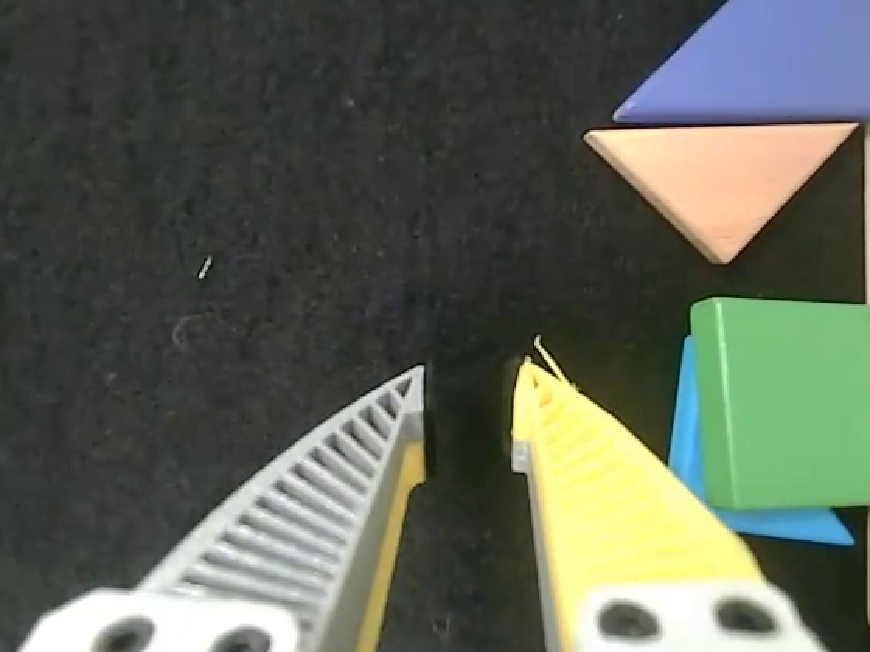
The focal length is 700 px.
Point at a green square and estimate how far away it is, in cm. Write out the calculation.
Position in the image: (791, 401)
Edge pixels: (785, 302), (803, 508)
Apparent size = √((803 - 785)² + (508 - 302)²) = 207 px
Real size ≈ 3.5 cm
Depth = focal length · real size / apparent size = 700 · 3.5 / 207 = 11.8 cm
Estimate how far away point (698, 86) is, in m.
0.128
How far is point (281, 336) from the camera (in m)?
0.134
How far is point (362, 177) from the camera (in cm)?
13.3
